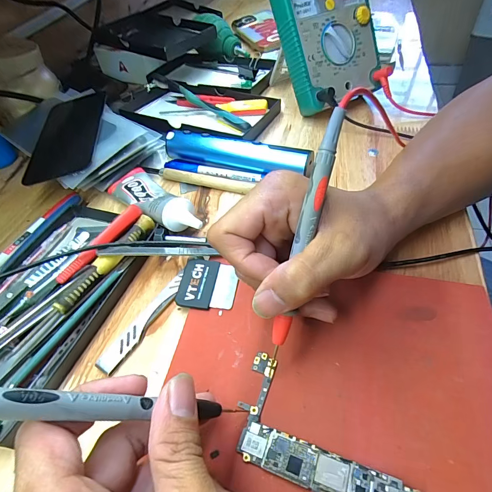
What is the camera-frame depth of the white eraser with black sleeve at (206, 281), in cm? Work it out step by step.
Opposite edges: (179, 284), (237, 284)
Actual size across the view ~ 4.2 cm
Size in pixels = 237 - 179 = 58 px
Focal length ~ 320 px
Depth = focal length * actual size / size in pixels = 320 * 4.2 / 58 = 23.2 cm
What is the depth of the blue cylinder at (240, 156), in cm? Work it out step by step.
Opposite edges: (165, 141), (311, 166)
Actual size across the view ~ 14.9 cm
Size in pixels = sqrt((311 - 165)**2 + (166 - 141)**2) = 148 px
Depth = focal length * actual size / size in pixels = 320 * 14.9 / 148 = 32.2 cm
